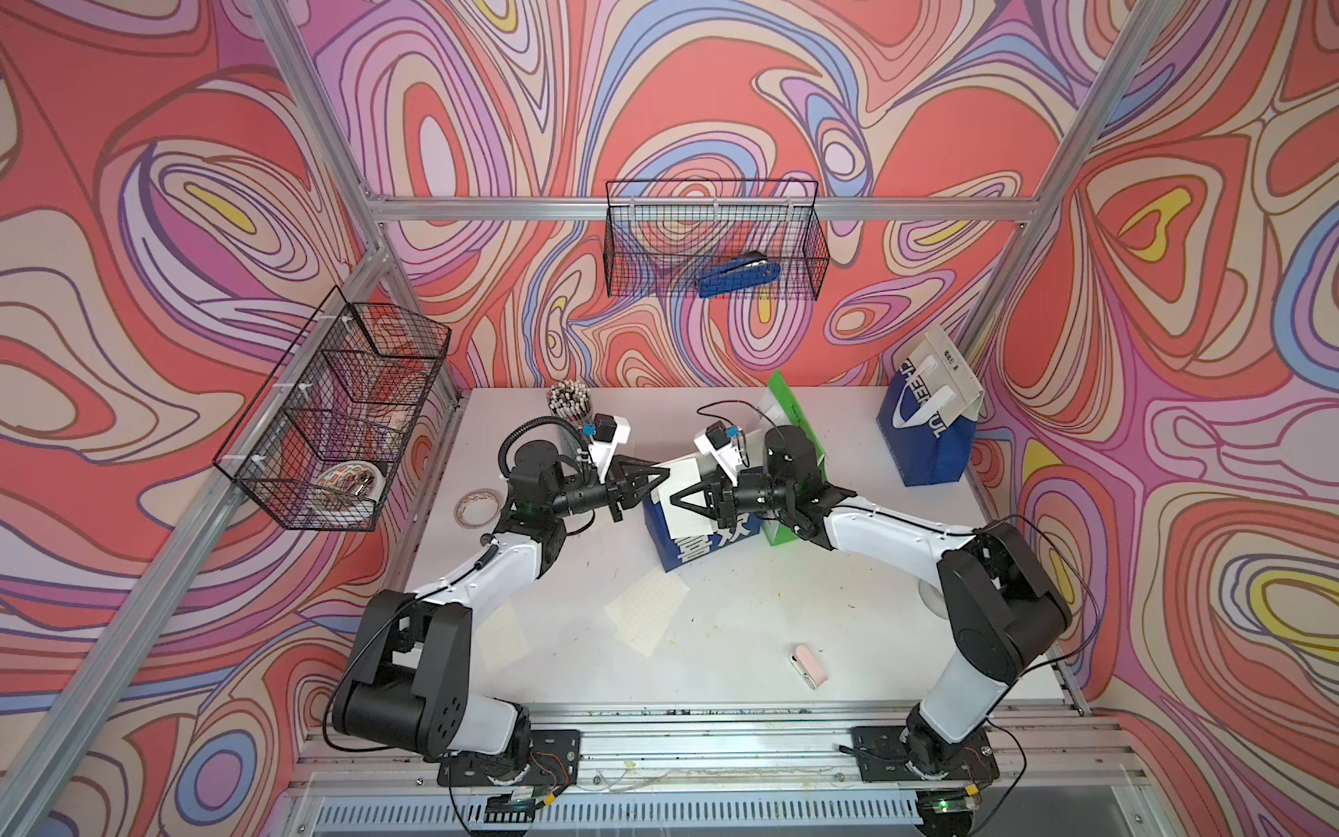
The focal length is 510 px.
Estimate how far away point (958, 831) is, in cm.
69.9
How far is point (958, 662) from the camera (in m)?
0.549
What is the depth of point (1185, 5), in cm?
67.2
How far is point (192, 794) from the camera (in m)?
0.591
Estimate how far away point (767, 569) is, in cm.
94.4
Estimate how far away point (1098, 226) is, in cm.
80.2
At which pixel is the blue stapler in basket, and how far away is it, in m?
(753, 268), 0.901 m
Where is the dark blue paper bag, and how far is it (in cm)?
(921, 441), 95.8 cm
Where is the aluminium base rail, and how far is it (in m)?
(721, 768), 0.743 m
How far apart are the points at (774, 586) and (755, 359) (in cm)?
53.7
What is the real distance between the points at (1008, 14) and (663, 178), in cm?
54.0
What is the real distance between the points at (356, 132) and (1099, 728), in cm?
149.9
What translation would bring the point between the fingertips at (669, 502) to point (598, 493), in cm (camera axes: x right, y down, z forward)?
-10.0, -2.2, -7.2
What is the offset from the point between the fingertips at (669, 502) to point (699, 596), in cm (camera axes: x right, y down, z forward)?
5.1, 18.0, 11.6
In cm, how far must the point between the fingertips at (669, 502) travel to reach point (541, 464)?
22.4
